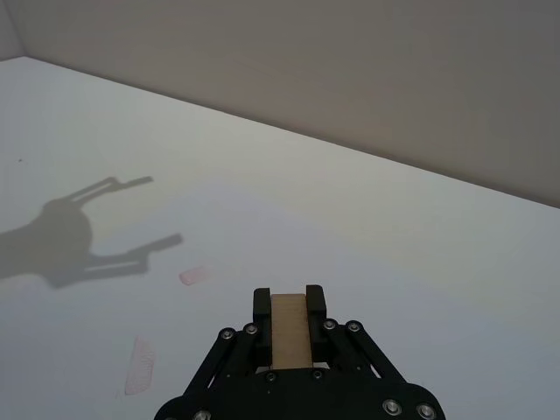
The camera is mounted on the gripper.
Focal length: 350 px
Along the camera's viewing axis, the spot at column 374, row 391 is 10 cm out.
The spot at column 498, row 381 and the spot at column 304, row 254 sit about 13 cm from each other.
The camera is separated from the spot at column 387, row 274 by 24 cm.
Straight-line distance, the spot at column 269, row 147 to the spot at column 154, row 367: 24 cm.
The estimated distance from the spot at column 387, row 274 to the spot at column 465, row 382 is 8 cm.
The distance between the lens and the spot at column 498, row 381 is 18 cm.
